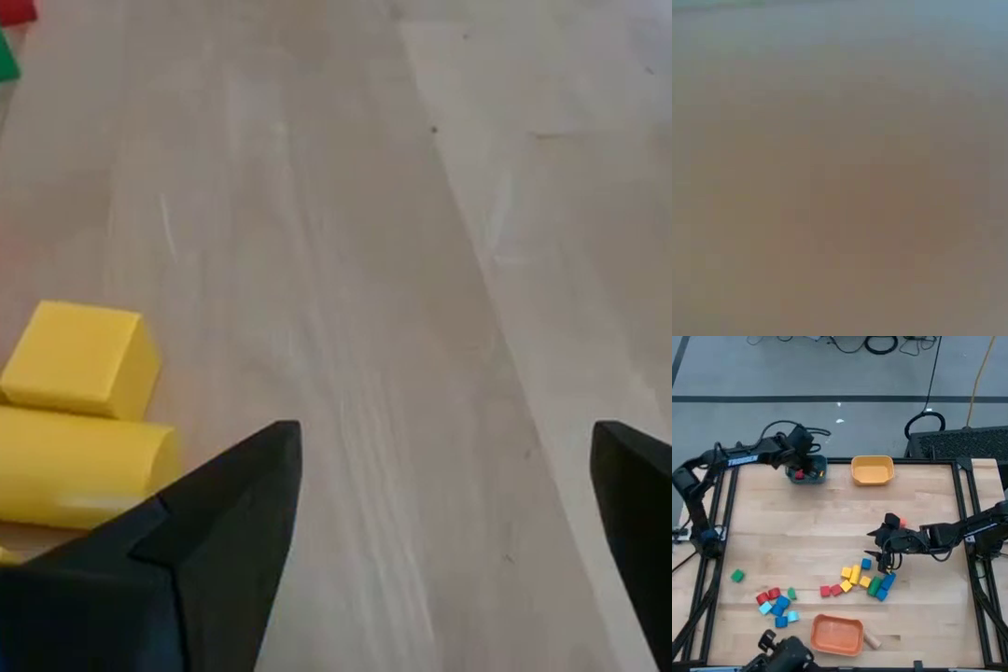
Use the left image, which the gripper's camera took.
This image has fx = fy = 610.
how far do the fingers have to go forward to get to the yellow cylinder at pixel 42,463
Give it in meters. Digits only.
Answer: 0.037
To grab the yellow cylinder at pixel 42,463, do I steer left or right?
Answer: left
